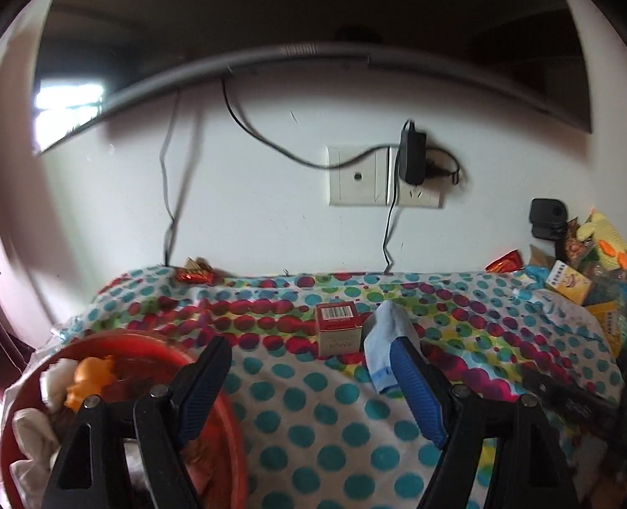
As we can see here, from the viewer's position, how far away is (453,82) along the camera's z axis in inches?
9.90

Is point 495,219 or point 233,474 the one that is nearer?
point 233,474

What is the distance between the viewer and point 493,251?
39.8cm

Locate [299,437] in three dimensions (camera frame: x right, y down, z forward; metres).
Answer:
(-0.011, 0.159, 0.182)

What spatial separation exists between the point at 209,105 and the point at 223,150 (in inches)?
2.99

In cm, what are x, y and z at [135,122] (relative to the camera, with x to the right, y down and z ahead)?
(-29.2, -22.4, 30.8)

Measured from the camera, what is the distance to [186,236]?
40.3cm

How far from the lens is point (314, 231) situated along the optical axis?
0.395 metres

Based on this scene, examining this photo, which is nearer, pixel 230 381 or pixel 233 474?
pixel 233 474

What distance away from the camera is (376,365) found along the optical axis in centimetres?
23.3

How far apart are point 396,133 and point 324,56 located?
162 mm

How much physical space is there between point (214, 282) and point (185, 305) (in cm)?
7.1

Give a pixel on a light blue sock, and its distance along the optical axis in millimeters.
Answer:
(382,347), 239 millimeters

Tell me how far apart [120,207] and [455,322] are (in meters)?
0.589

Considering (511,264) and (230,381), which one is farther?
(511,264)

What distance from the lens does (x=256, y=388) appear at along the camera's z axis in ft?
0.756

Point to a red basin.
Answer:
[225, 447]

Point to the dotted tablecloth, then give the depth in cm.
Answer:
(315, 430), 18.9 cm

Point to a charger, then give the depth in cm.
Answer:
[411,159], 28.9 cm

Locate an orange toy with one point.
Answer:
(90, 378)

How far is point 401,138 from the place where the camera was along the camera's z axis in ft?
1.008

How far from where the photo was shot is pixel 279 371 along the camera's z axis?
25.1cm
